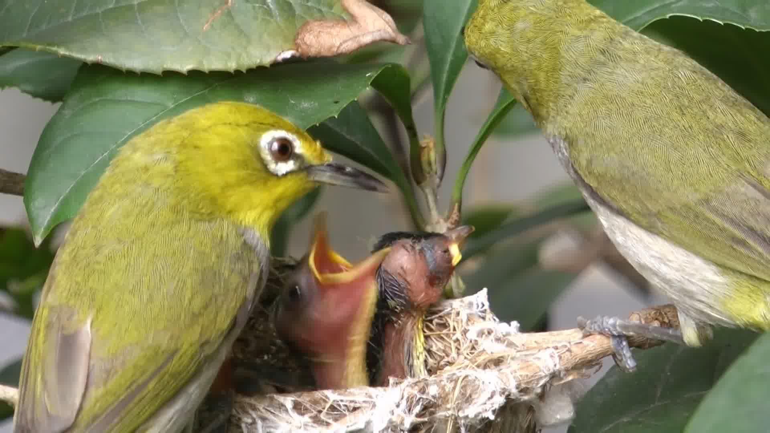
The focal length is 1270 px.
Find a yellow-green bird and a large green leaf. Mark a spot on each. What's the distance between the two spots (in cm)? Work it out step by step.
Yellow-green bird: pixel (165, 268), depth ≈ 17.1 cm
Large green leaf: pixel (159, 98), depth ≈ 18.6 cm
Difference across the image ≈ 2.4 cm
Depth difference = 18.6 - 17.1 = 1.5 cm
Total distance = sqrt(difference across the image^2 + depth difference^2) = sqrt(2.4^2 + 1.5^2) = 2.8 cm
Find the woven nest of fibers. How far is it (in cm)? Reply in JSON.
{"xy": [442, 397], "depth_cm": 17.8}
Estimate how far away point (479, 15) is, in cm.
19.5
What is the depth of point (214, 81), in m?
0.188
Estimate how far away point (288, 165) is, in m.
0.183
